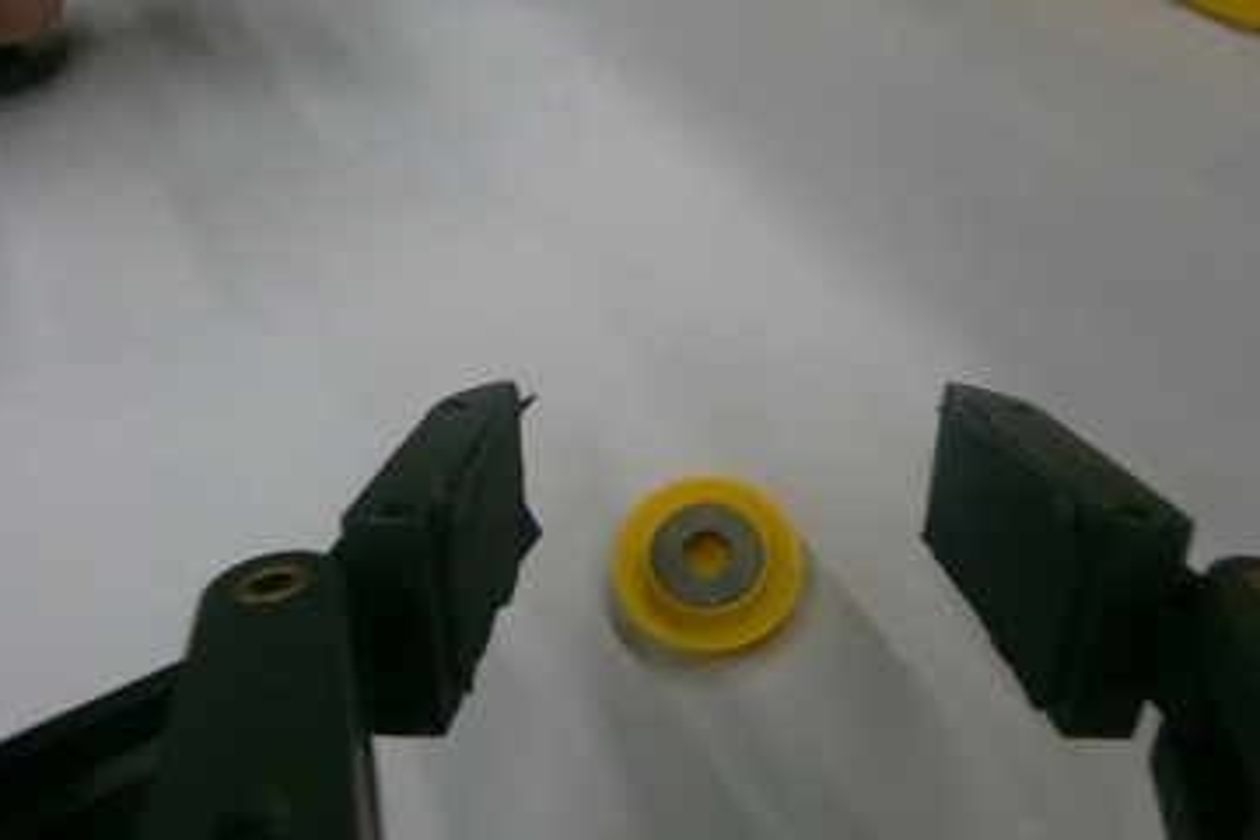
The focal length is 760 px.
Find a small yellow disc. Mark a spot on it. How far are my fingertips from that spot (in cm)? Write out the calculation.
Where the fingertips would meet: at (726, 478), depth: about 11.2 cm
Small yellow disc: at (712, 603), depth: about 11.8 cm
Forward = object depth - fingertip depth = 11.8 - 11.2 = 0.6 cm
Right of the fingertips: about -0.2 cm
Down from the fingertips: about 2.0 cm
Straight-line distance = sqrt(forward^2 + right^2 + down^2) = sqrt(0.6^2 + (-0.2)^2 + 2.0^2) = 2.1 cm
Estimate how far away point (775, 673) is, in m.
0.116
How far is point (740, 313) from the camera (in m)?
0.156
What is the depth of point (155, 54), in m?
0.225
